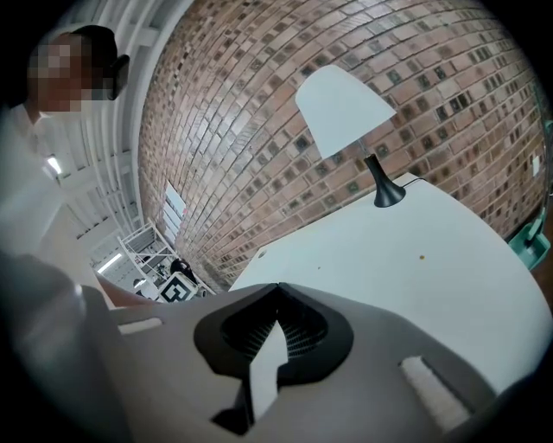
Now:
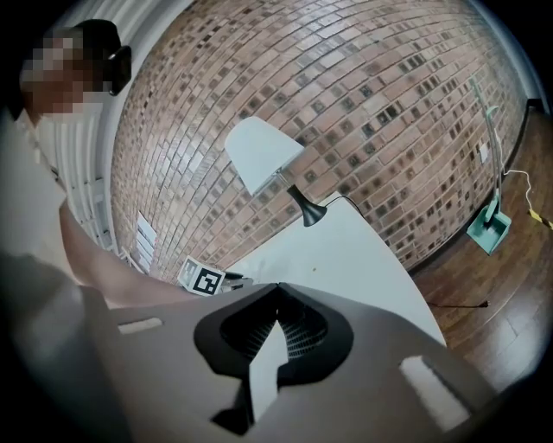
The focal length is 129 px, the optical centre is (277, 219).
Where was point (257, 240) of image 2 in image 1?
[304, 219]
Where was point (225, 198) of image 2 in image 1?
[273, 166]
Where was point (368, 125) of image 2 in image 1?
[442, 109]
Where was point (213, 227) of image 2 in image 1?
[254, 199]
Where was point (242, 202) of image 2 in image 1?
[294, 171]
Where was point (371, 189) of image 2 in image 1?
[439, 178]
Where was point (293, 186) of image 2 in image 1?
[372, 156]
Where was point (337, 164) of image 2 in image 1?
[411, 143]
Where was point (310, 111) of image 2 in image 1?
[386, 79]
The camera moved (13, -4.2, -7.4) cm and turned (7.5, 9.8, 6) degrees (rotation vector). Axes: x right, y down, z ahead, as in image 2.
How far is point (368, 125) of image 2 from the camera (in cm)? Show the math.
Match in image 1: (442, 109)
Lens distortion: too large to triangulate
Depth ≈ 36.1 cm
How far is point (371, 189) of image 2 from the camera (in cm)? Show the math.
Match in image 1: (439, 178)
Lens distortion: too large to triangulate
Depth ≈ 45.5 cm
